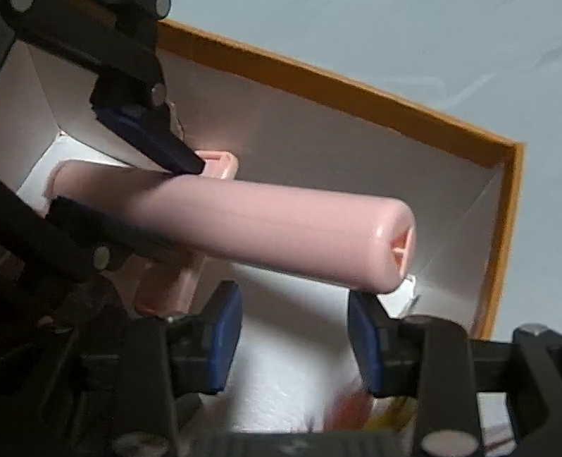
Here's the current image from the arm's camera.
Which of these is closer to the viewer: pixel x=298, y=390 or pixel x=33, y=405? pixel x=33, y=405
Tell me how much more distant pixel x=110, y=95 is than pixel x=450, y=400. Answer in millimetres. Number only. 74
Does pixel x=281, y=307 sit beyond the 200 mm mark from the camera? Yes.
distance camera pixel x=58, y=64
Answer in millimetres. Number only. 222
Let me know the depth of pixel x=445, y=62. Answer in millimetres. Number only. 361
